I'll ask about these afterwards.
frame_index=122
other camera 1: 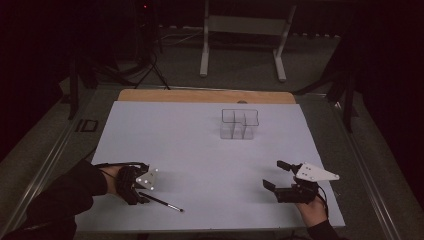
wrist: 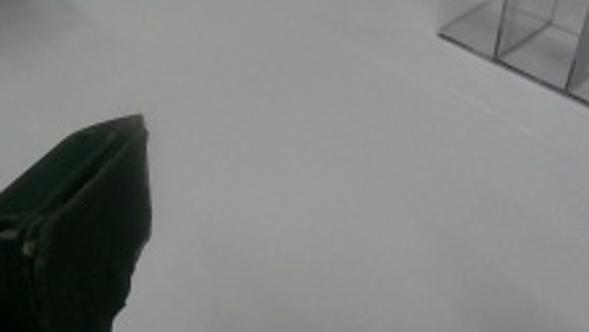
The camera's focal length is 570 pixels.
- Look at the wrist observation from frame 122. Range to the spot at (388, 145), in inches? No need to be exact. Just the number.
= 10
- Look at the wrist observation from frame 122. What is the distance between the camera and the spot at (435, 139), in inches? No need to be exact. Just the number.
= 10
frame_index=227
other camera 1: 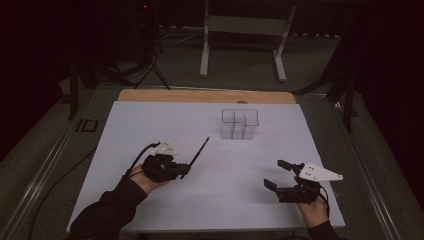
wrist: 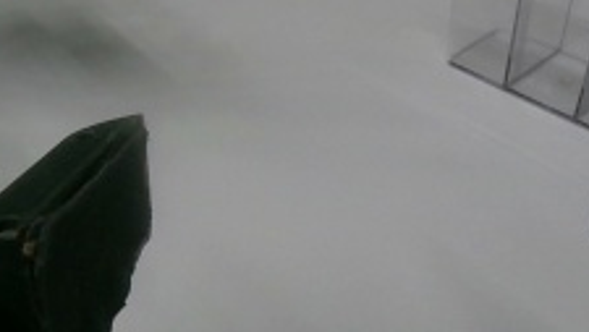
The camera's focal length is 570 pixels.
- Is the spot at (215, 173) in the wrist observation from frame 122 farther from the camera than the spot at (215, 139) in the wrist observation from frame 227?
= no
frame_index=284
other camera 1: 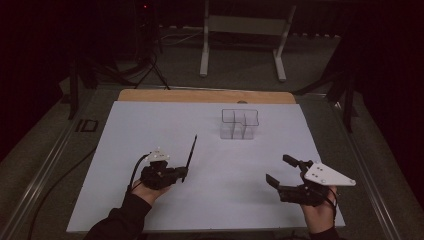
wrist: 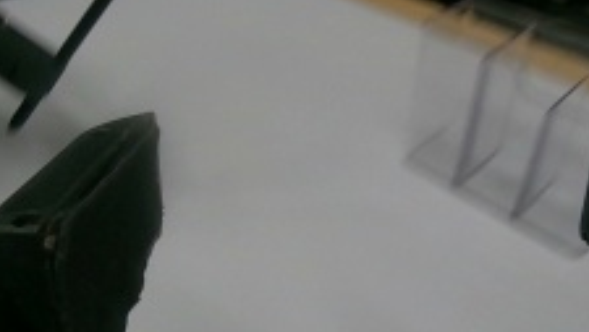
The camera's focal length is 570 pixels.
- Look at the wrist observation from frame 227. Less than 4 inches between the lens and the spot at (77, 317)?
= yes
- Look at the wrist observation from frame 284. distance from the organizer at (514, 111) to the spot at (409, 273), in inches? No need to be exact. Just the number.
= 4
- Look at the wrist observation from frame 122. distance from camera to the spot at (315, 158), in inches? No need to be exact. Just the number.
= 10
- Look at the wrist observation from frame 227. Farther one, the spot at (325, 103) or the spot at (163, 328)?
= spot at (325, 103)
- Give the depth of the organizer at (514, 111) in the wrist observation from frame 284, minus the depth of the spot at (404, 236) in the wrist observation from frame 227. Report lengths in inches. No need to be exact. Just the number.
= 3
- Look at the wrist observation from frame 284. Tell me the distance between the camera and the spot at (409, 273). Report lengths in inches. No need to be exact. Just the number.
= 12
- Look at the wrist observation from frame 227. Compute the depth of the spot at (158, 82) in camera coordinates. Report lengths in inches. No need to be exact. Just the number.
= 14
